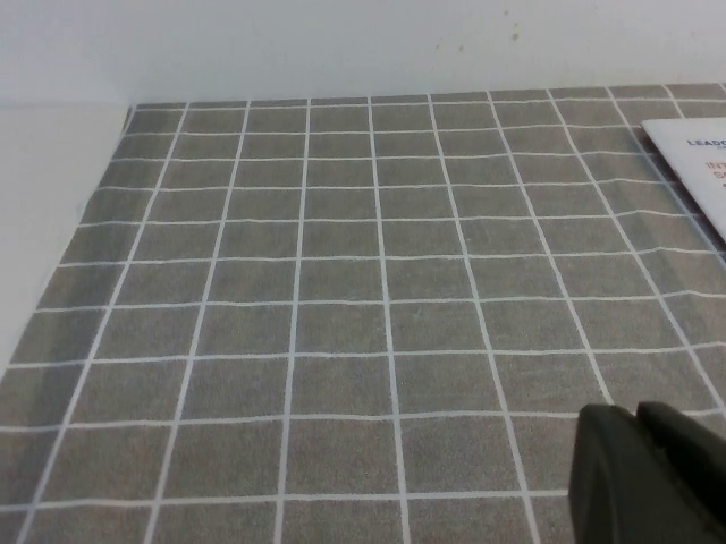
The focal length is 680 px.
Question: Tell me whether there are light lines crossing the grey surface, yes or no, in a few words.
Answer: Yes, they form a grid.

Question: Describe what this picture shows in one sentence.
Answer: A dark grey surface marked with a grid of pale lines fills most of the view, with part of a white printed item at the right edge and a dark gripper-like part in the lower right corner.

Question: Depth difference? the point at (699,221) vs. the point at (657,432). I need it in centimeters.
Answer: 35.8 cm farther.

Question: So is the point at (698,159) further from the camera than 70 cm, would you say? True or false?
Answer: false

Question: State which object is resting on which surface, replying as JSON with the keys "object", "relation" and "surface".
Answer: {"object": "white item with printed text", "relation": "on", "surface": "grey surface with grid lines"}

